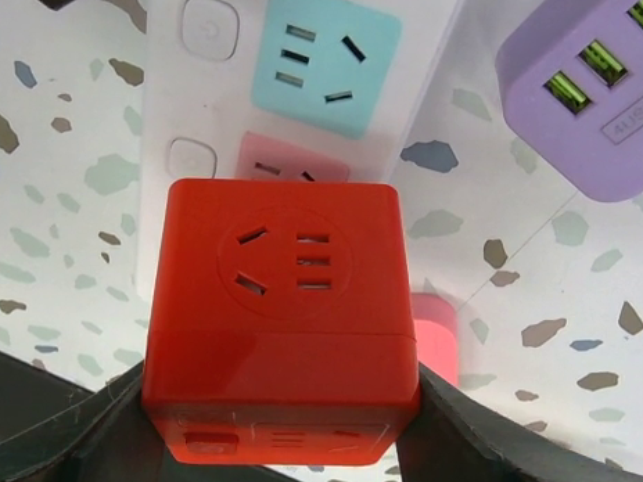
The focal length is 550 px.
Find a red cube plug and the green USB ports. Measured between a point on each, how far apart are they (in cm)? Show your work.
Red cube plug: at (273, 309), depth: about 12.5 cm
Green USB ports: at (606, 60), depth: about 12.7 cm
Offset across the image: about 9.8 cm
Depth offset = 12.7 - 12.5 = 0.2 cm
Total distance = sqrt(offset across the image^2 + depth offset^2) = sqrt(9.8^2 + 0.2^2) = 9.8 cm
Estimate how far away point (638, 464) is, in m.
0.27
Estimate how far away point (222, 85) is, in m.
0.15
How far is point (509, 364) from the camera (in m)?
0.24
